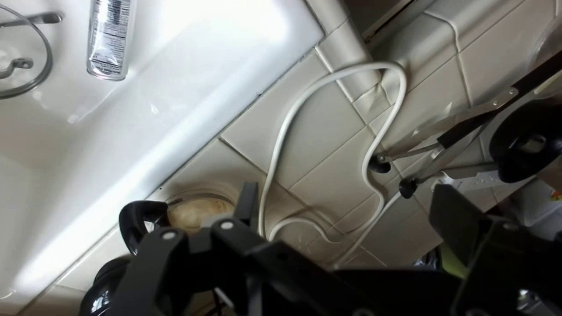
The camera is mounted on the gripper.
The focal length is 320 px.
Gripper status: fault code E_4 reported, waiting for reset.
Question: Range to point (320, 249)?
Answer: about 24.4 inches

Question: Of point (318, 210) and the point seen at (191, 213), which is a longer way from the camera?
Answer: point (318, 210)

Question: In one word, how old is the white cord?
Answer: Unknown

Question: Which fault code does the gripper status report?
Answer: E_4

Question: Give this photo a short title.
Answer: White cord on a tiled counter

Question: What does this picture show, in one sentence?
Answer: A tilted view of a tiled counter beside a glossy white sink, with a looping white cord, a silver tube or can, and black gripper parts along the bottom edge.

